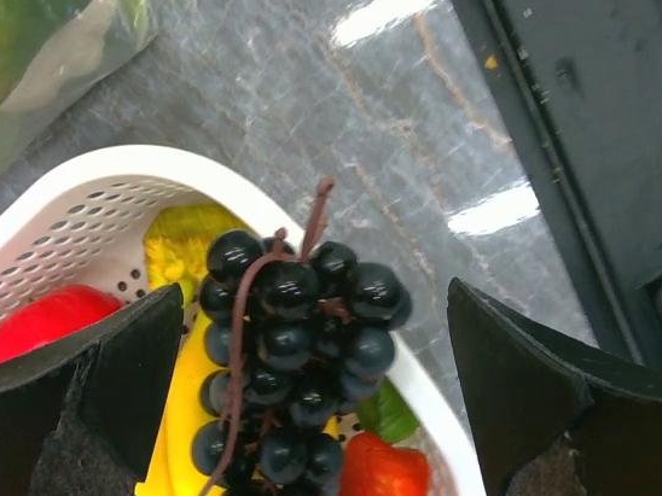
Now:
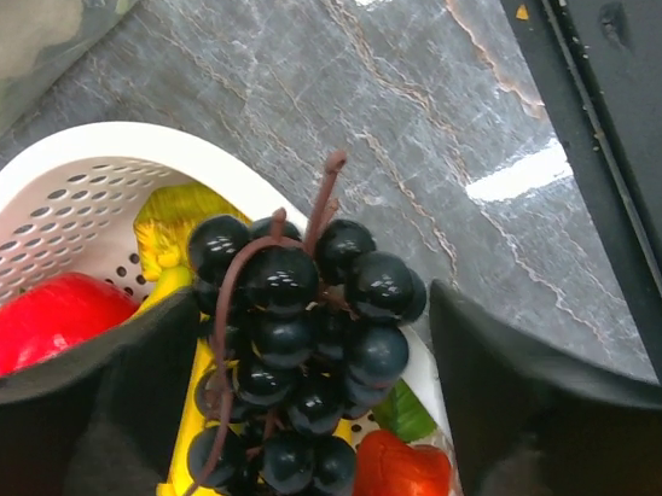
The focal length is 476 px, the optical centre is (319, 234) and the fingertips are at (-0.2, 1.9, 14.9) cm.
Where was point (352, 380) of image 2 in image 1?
[347, 375]
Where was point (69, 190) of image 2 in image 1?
[87, 205]
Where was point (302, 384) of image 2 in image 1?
[299, 384]
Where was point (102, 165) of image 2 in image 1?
[120, 184]
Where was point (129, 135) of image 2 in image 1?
[152, 156]
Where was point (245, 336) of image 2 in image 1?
[254, 340]
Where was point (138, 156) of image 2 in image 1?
[157, 174]
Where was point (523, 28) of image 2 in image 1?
[492, 75]
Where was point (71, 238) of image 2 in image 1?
[80, 252]
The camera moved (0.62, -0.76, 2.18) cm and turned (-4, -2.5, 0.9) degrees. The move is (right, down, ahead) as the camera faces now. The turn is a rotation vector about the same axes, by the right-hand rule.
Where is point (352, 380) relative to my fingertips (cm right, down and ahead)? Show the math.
In image 1: (347, 375)
Lens distortion: small
Without the rotation = (347, 375) rotated by (4, 2.5, -0.9) degrees = (369, 339)
Disparity in y = 339 - 380 = -41 px
Pixels from centre = 339 - 234 = 105 px
Depth = (focal length · move down - pixels from centre · move ahead) / disparity = (476 · (-0.76) - 105 · 2.18) / (-41) = (-361.76 - 228.9) / (-41) = -590.66 / (-41) = 14.4 cm
Right of the camera = (x - centre x) · depth / focal length = (352 - 319) · 14.4 / 476 = 1.0 cm
Down from the camera = (y - centre y) · depth / focal length = (380 - 234) · 14.4 / 476 = 4.4 cm
Offset = (right, down, depth) - fingertips = (1.0, 4.4, 14.4) - (-0.2, 1.9, 14.9) = (1.2, 2.5, -0.5) cm
Would the fingertips close on that exact spot? maybe
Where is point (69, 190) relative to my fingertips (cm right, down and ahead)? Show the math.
In image 1: (87, 205)
Lens distortion: small
Without the rotation = (87, 205) rotated by (4, 2.5, -0.9) degrees = (110, 176)
Disparity in x = 110 - 69 = 41 px
Pixels from centre = 110 - 319 = -209 px
Depth = (focal length · move right - pixels from centre · move ahead) / disparity = (476 · 0.62 - (-209) · 2.18) / 41 = (295.12 - (-455.62)) / 41 = 750.74 / 41 = 18.3 cm
Right of the camera = (x - centre x) · depth / focal length = (69 - 319) · 18.3 / 476 = -9.6 cm
Down from the camera = (y - centre y) · depth / focal length = (190 - 234) · 18.3 / 476 = -1.7 cm
Offset = (right, down, depth) - fingertips = (-9.6, -1.7, 18.3) - (-0.2, 1.9, 14.9) = (-9.4, -3.6, 3.4) cm
Would the fingertips close on that exact spot? no
